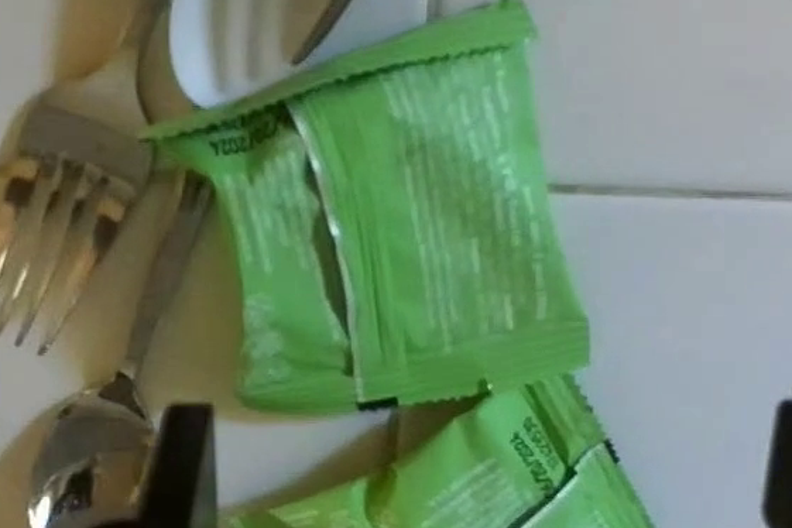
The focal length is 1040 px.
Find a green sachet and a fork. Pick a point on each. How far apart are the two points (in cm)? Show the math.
Green sachet: at (436, 278), depth ≈ 22.9 cm
Fork: at (78, 165), depth ≈ 23.5 cm
Difference across the image ≈ 8.5 cm
Depth difference = 23.5 - 22.9 = 0.6 cm
Straight-line distance = √(difference across the image² + depth difference²) = √(8.5² + 0.6²) = 8.5 cm
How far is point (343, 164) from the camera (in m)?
0.21
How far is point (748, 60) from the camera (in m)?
0.24
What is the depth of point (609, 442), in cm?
26.5
